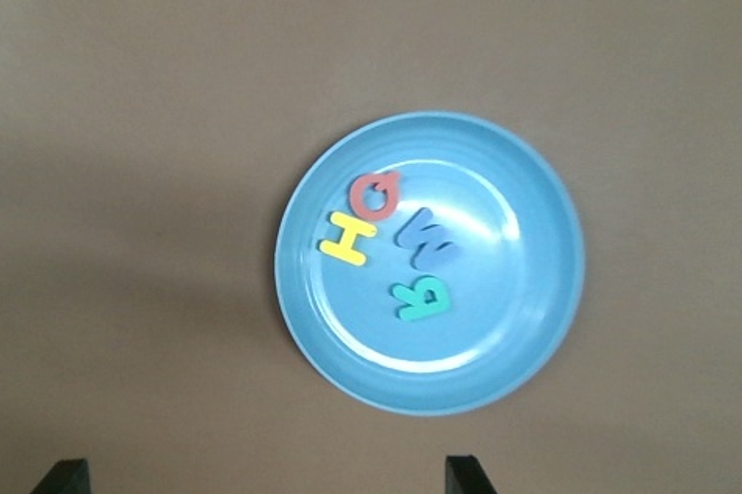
Determine whether the blue plate at pixel (427, 257) is narrower than 12 centimeters.
Answer: no
What distance separates the blue plate at pixel (427, 257) from the camera? Reply in plain English.
Answer: The distance from the camera to the blue plate at pixel (427, 257) is 40.5 centimeters.
